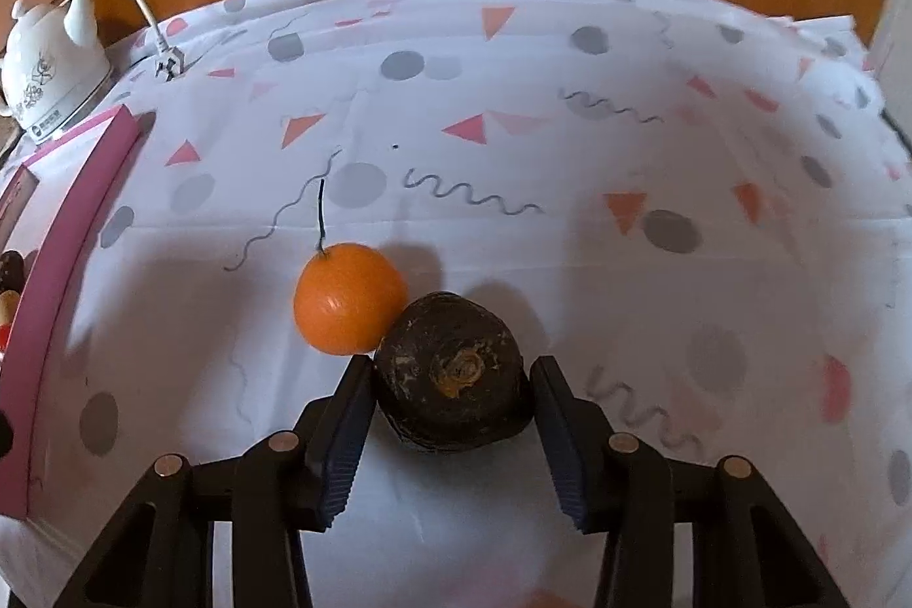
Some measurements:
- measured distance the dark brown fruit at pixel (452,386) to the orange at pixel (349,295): 4.4 centimeters.
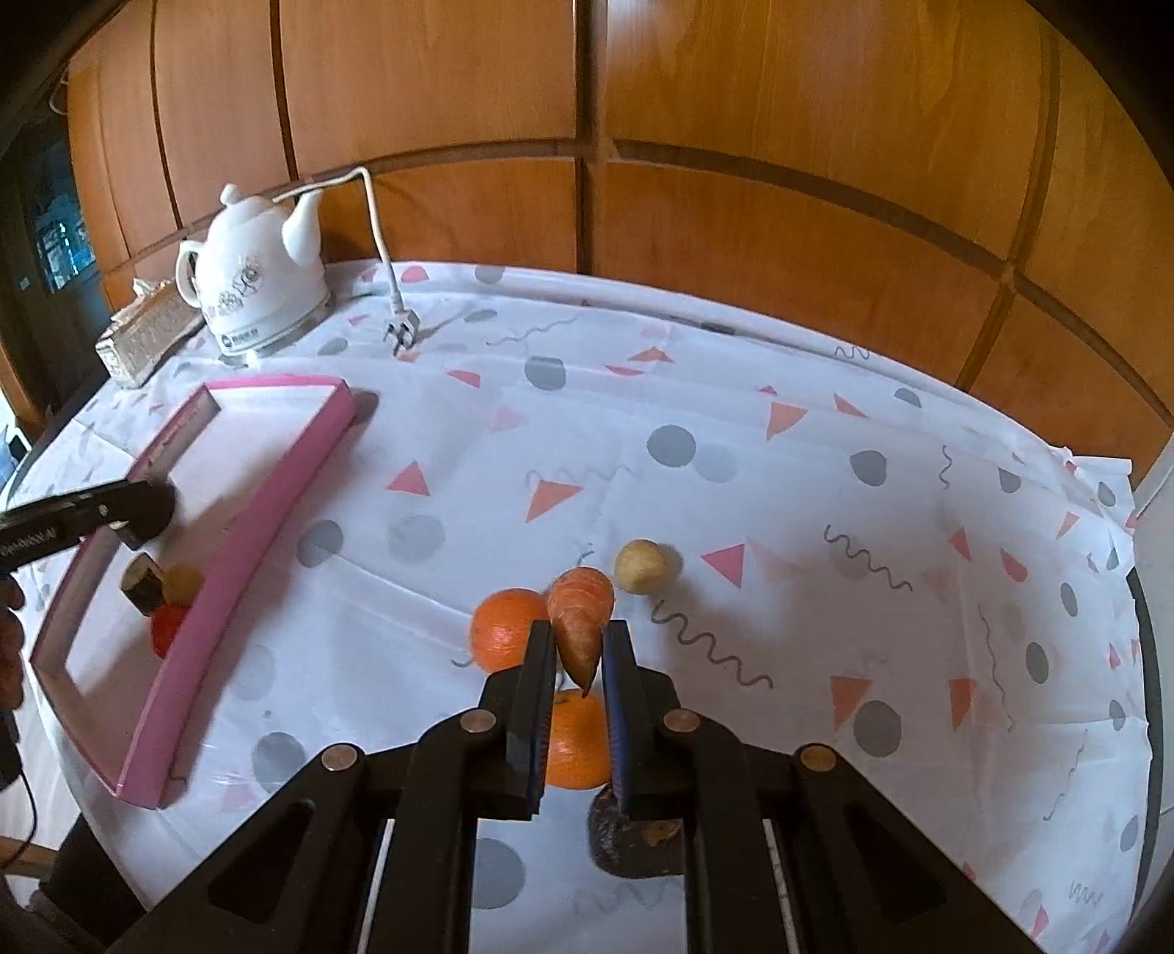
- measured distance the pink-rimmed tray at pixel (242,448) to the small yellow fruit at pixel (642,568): 30.5 centimeters.
